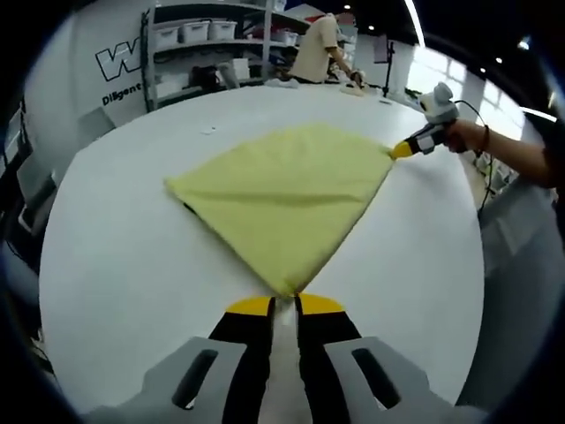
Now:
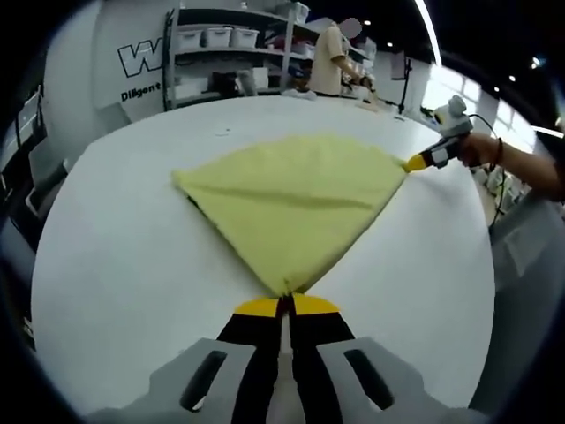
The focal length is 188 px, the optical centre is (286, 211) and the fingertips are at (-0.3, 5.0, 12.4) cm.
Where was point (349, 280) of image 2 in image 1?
[344, 275]
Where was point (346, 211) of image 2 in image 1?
[337, 206]
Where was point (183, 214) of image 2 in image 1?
[179, 220]
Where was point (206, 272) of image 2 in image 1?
[205, 275]
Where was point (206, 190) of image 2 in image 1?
[200, 194]
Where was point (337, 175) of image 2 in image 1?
[326, 169]
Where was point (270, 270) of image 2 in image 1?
[271, 270]
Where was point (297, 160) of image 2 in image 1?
[285, 156]
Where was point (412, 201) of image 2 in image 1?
[400, 189]
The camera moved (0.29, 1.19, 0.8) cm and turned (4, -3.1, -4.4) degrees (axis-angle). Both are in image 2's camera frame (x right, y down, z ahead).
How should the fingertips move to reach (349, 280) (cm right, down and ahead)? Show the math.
Match in image 1: (344, 275)
Lens distortion: too large to triangulate
Depth ≈ 13.9 cm
Right of the camera ≈ 5.1 cm
Down from the camera ≈ 5.5 cm
From the fingertips = (right, down, depth) - fingertips = (5.1, 5.5, 13.9) - (-0.3, 5.0, 12.4) = (5.4, 0.5, 1.5) cm
Would the fingertips close on that exact spot? no
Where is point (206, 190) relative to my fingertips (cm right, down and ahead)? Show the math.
Match in image 1: (200, 194)
Lens distortion: small
Corrected for the turn = (200, 194) rotated by (-4, 3.1, 4.4) degrees = (213, 201)
Disparity in y = 201 - 190 = 11 px
Pixels from centre = 201 - 211 = -10 px
Depth = (focal length × move down - pixels from centre × move ahead) / disparity = (188 × 1.19 - (-10) × 0.8) / 11 = (223.72 - (-8)) / 11 = 231.72 / 11 = 21.1 cm
Right of the camera ≈ -9.7 cm
Down from the camera ≈ -2.6 cm
From the fingertips = (right, down, depth) - fingertips = (-9.7, -2.6, 21.1) - (-0.3, 5.0, 12.4) = (-9.4, -7.6, 8.7) cm
Would the fingertips close on that exact spot? no
